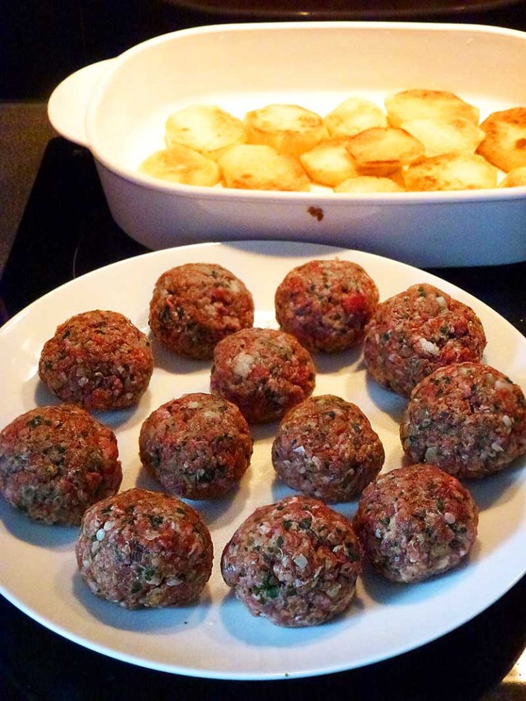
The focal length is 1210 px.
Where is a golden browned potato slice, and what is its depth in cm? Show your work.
Pixel: (451, 173)
Edges: (404, 175), (496, 171)
Size in pixels = sqrt((496 - 404)^2 + (175 - 171)^2) = 92 px
Actual size: about 4.9 cm
Depth = focal length * actual size / size in pixels = 1210 * 4.9 / 92 = 64.4 cm
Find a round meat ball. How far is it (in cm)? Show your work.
Pixel: (294, 561)
Edges: (221, 563), (359, 561)
Size in pixels = sqrt((359 - 221)^2 + (563 - 561)^2) = 138 px
Actual size: about 5.3 cm
Depth = focal length * actual size / size in pixels = 1210 * 5.3 / 138 = 46.5 cm
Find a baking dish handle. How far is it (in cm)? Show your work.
Pixel: (75, 101)
Edges: (61, 135), (92, 63)
Size in pixels = sqrt((92 - 61)^2 + (135 - 63)^2) = 78 px
Actual size: about 4.3 cm
Depth = focal length * actual size / size in pixels = 1210 * 4.3 / 78 = 66.7 cm
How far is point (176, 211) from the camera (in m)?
0.60
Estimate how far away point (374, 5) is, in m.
0.78
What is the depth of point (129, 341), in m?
0.55
